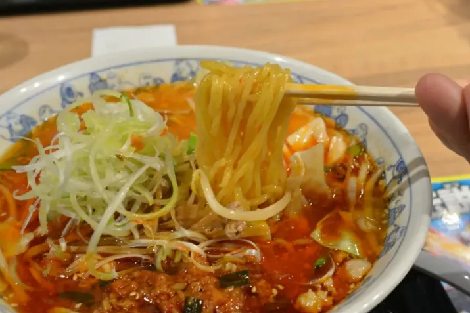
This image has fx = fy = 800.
Operator: Quick one: depth of the point at x=303, y=213? Reply in plain English.
Robot: The point at x=303, y=213 sits about 33.3cm away.
Operator: Distance between the cabbage piece at x=338, y=233 and the white paper napkin at x=131, y=38 please
Reply in plain English.
Robot: About 21.4cm, straight-line.
Operator: Compare the depth of the white paper napkin at x=131, y=38 and the point at x=338, y=165. Which is farther? Reply in plain English.
Robot: The white paper napkin at x=131, y=38 is the farther one.
Operator: Please report the distance between the lens and the cabbage piece at x=338, y=233. Reply in plain English.
Robot: About 32.0cm.
